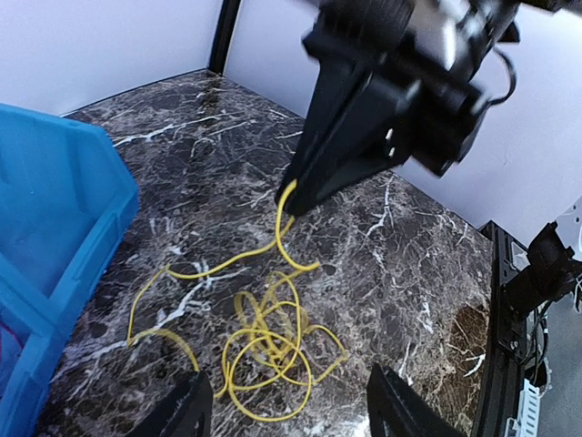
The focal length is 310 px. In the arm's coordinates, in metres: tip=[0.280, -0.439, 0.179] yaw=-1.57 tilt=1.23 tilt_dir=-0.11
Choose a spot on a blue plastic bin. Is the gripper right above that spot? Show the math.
Blue plastic bin: at (69, 202)
Going straight down, the gripper lands at: (228, 434)
Error right in the image ≈ -0.202 m
Error up in the image ≈ 0.190 m
Image right, in the arm's axes = (cos(yaw), sin(yaw)) = (cos(-1.57), sin(-1.57)) = (0.001, -1.000)
Image up, in the arm's axes = (-sin(yaw), cos(yaw)) = (1.000, 0.001)
Move = error right × image right + error up × image up = -0.202 × (0.001, -1.000) + 0.190 × (1.000, 0.001) = (0.190, 0.202) m
New position = tip + move = (0.280, -0.439) + (0.190, 0.202) = (0.470, -0.237) m
Length of the move = √(0.190² + 0.202²) = 0.277 m
Lined up (within 0.02 m)? 0.277 ≥ 0.02, so no
